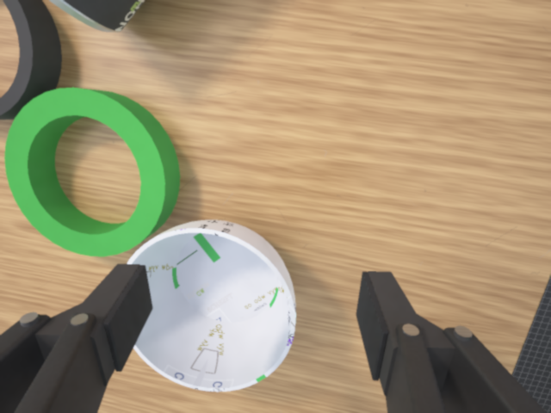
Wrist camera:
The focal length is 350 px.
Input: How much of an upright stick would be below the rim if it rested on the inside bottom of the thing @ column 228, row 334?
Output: Around 1.9 inches.
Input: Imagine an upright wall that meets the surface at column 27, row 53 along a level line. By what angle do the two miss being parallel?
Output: Around 90°.
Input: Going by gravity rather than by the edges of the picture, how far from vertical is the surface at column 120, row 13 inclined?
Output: Around 0°.
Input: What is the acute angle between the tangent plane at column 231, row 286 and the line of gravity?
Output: Around 90°.
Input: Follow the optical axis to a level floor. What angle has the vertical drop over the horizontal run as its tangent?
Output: Around 73°.
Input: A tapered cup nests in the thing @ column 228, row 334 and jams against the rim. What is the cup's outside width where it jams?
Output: Around 4.0 inches.
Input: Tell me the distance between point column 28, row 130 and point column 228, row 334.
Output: Around 7.3 inches.
